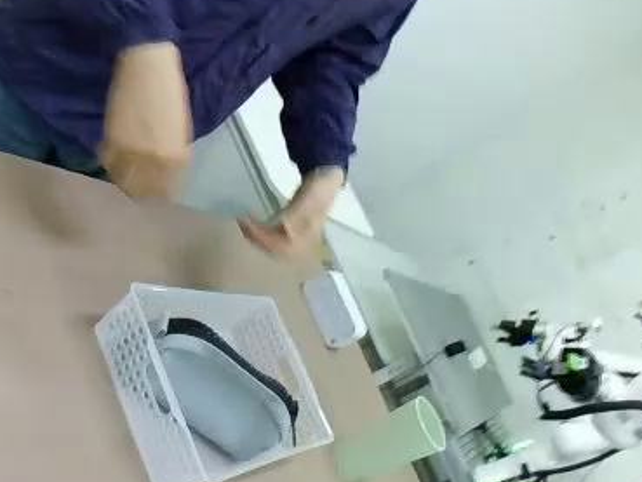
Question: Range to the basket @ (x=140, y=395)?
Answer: Close to 0.586 meters.

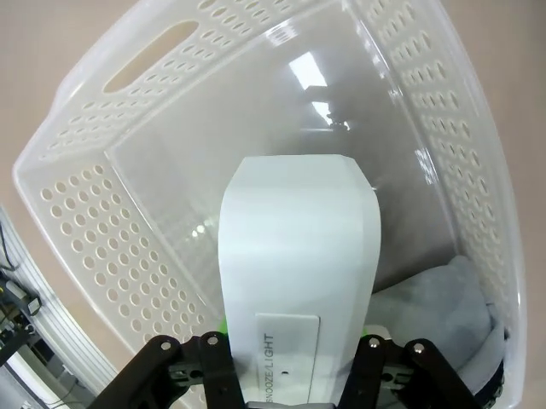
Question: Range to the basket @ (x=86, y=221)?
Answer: Close to 0.166 meters.

